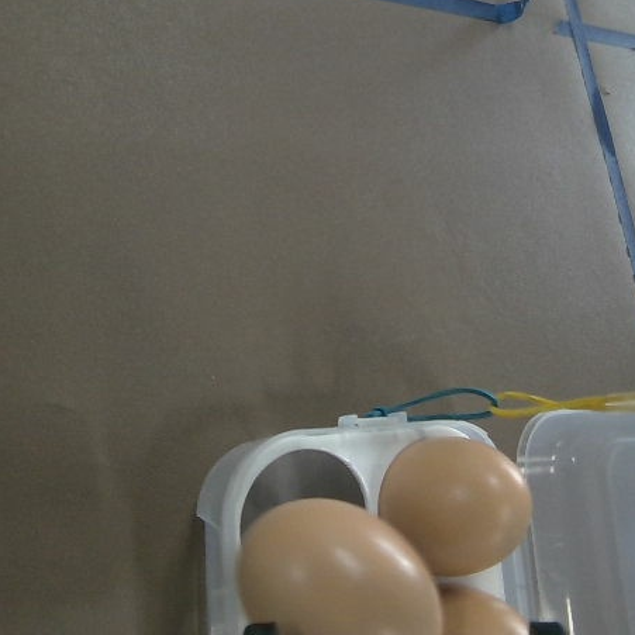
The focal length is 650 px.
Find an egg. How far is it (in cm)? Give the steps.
Location: (324, 568)
Edges: (238, 566), (425, 566)
Apparent span = 425 − 238 = 187 px
Physical span ≈ 4.7 cm
Distance from the camera = focal length × physical span ÷ apparent span = 650 × 4.7 ÷ 187 = 16.3 cm
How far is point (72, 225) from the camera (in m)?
0.210
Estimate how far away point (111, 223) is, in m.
0.217
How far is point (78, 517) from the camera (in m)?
0.193
